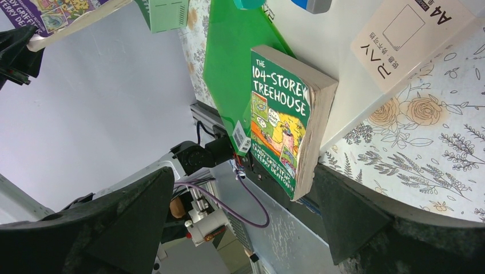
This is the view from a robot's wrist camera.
### The gripper should back off from the book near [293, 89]; which way should it move sideways?
Left.

### For reaching the green folder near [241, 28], does the book go up or down in the picture?
Up.

